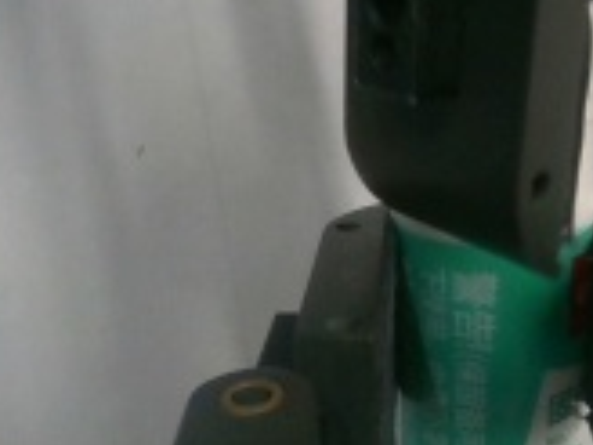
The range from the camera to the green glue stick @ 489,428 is 0.087 meters.
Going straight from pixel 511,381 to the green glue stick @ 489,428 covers 0.006 meters.
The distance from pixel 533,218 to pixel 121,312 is 0.088 meters.
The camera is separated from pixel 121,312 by 0.141 meters.
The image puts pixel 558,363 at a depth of 0.086 meters.
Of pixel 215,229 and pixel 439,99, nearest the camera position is pixel 439,99.
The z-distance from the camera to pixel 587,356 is 0.088 meters.
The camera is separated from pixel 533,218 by 0.070 meters.
